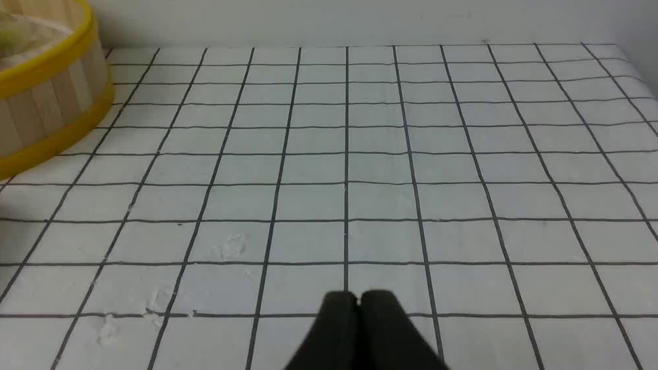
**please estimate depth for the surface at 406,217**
about 36.1 cm

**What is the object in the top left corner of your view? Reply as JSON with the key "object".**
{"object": "round basket-like container with yellow rims and wood-coloured sides"}

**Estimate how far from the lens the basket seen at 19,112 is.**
about 42.1 cm

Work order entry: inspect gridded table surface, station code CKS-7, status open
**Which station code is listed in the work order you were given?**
The station code listed is CKS-7.

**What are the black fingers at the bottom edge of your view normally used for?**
They are normally used for gripping and holding objects.

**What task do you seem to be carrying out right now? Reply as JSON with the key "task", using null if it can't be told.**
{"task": null}

